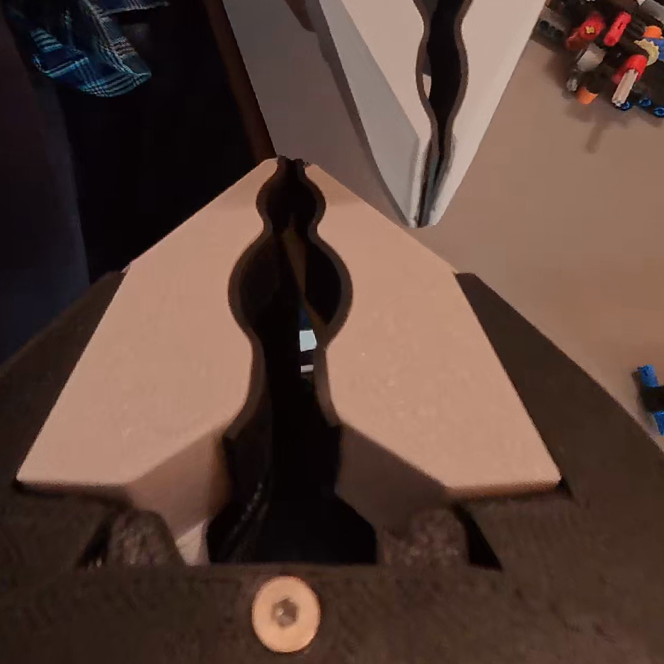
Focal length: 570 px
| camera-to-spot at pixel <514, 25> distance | 130 mm. |
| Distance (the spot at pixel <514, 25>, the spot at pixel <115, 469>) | 129 mm. |
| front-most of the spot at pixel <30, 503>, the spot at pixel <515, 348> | The spot at pixel <30, 503>. |
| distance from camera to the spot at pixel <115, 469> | 68 mm. |
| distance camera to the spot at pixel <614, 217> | 239 mm. |
